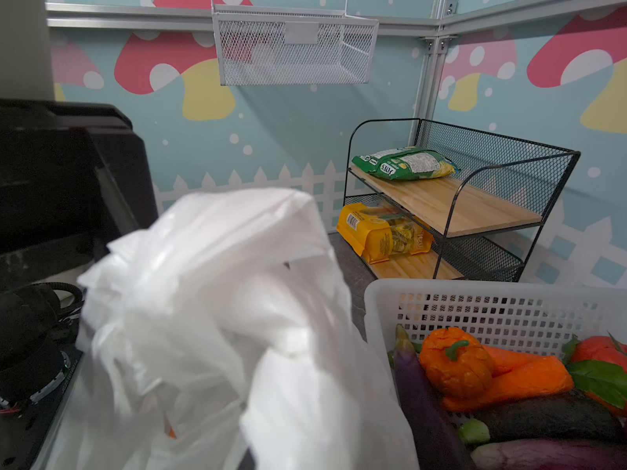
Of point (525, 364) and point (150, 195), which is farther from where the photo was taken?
point (525, 364)

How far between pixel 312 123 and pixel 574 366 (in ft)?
1.83

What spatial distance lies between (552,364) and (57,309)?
1.864ft

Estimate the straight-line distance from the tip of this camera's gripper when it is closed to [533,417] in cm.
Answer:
32.9

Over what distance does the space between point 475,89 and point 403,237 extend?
33.1cm

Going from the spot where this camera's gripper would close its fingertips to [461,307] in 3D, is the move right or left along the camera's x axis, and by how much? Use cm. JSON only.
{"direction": "right", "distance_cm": 20.0}

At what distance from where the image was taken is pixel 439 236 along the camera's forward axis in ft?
1.13

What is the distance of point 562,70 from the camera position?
0.43 meters

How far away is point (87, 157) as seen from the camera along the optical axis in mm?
100

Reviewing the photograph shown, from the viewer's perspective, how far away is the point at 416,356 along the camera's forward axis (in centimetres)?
33.2

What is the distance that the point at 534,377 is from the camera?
1.047ft

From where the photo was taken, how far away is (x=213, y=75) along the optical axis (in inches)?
19.51

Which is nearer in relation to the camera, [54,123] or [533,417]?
[54,123]

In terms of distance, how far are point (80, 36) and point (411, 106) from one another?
69.2 cm

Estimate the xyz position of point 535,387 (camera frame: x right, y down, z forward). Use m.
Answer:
(0.242, 0.156, 0.314)

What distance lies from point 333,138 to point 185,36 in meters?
0.36

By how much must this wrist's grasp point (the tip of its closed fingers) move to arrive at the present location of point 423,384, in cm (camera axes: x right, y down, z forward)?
(12.5, 10.4, 20.4)

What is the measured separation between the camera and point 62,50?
1.326ft

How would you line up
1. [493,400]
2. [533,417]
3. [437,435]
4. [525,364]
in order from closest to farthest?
[437,435]
[533,417]
[493,400]
[525,364]

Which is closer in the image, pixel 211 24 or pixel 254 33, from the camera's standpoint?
pixel 254 33

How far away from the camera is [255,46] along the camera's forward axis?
0.38 m

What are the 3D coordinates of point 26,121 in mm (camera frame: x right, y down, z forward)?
(-99, -36, 82)

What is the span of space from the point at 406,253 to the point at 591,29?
404 mm

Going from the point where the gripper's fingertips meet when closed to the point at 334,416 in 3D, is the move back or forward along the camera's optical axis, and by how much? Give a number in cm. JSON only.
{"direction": "back", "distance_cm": 4.8}

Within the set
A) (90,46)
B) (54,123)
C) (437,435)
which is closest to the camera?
(54,123)

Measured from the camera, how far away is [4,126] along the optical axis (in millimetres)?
76

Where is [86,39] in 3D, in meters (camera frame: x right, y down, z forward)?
(-0.387, -0.312, 0.409)
